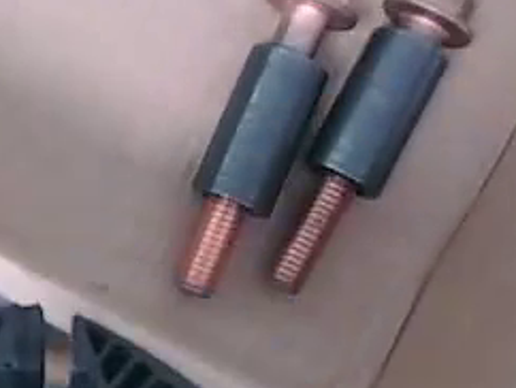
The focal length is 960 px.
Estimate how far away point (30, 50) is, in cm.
21.0
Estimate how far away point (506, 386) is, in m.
0.173
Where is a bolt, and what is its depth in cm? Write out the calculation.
Position in the image: (387, 92)
Endpoints: (331, 112), (399, 152)
Apparent size = √((399 − 331)² + (152 − 112)²) = 79 px
Physical size ≈ 1.6 cm
Depth = focal length × physical size ÷ apparent size = 960 × 1.6 ÷ 79 = 19.4 cm
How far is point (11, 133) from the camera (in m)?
0.209
